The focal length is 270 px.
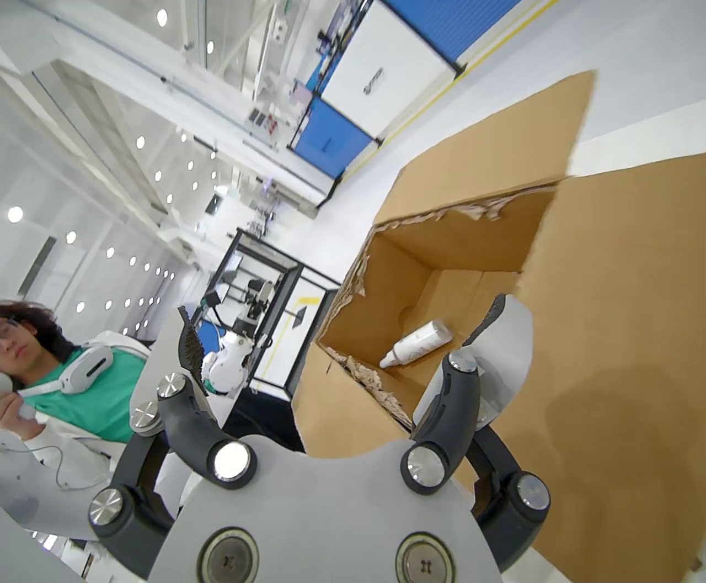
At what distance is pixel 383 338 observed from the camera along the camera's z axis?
52.0 centimetres

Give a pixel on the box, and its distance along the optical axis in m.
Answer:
[497, 231], 0.297 m

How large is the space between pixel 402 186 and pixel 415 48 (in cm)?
287.8

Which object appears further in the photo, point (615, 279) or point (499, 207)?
point (499, 207)

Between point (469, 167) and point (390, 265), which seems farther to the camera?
point (390, 265)

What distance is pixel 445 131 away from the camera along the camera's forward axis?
221.5 cm

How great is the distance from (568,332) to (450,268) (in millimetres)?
321

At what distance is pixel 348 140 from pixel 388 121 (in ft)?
2.46

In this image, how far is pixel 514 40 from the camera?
184.2 cm

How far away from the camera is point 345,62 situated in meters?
2.76

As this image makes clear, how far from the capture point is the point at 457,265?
44.5 cm

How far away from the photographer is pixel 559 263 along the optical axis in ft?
0.58

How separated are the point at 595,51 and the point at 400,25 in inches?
68.15

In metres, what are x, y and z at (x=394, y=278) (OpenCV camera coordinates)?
(0.109, -0.016, 0.494)

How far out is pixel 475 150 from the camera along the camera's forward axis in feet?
0.97

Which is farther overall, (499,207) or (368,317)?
(368,317)

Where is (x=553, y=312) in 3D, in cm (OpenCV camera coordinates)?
(14.6, 1.7, 16.9)

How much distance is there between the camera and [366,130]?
11.386ft
